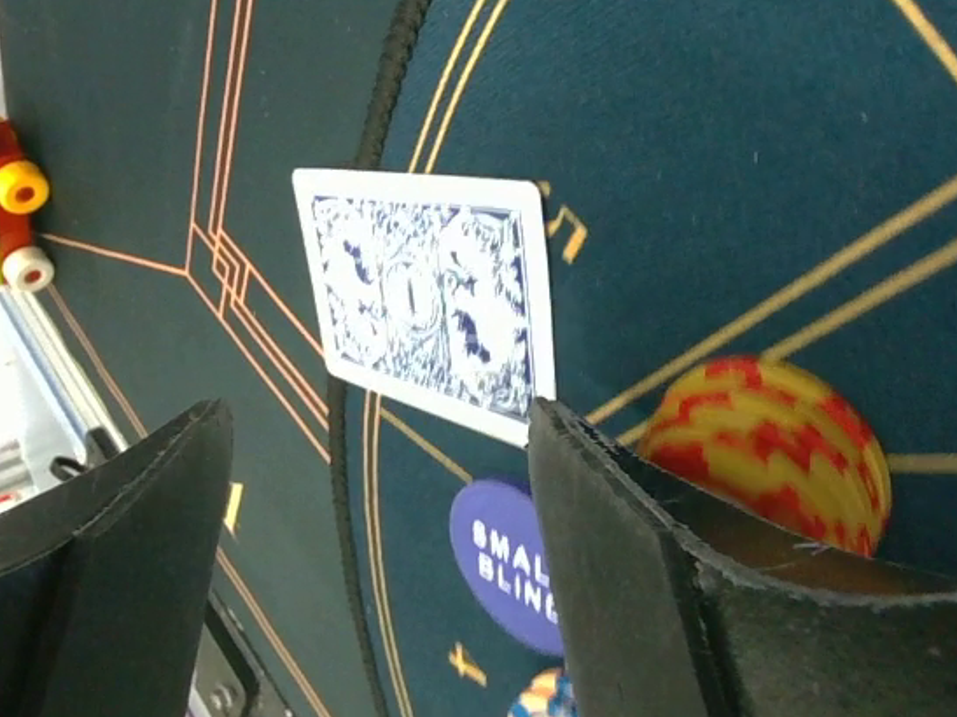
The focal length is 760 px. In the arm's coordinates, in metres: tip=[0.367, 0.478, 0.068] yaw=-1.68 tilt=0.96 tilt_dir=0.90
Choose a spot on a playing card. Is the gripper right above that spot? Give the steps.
Playing card: pixel (426, 250)
Where the gripper would land: (527, 391)
Gap right in the picture ≈ -0.030 m
Gap up in the picture ≈ 0.028 m
Picture right, in the arm's axes = (cos(yaw), sin(yaw)) = (cos(-1.68), sin(-1.68)) = (-0.109, -0.994)
Picture up, in the arm's axes = (-sin(yaw), cos(yaw)) = (0.994, -0.109)
Move = gap right · picture right + gap up · picture up = -0.030 · (-0.109, -0.994) + 0.028 · (0.994, -0.109) = (0.031, 0.027) m
Target = tip + move = (0.367, 0.478) + (0.031, 0.027) = (0.398, 0.505) m
Distance to move = √(0.031² + 0.027²) = 0.041 m
Lined up (within 0.02 m)? 0.041 ≥ 0.02, so no
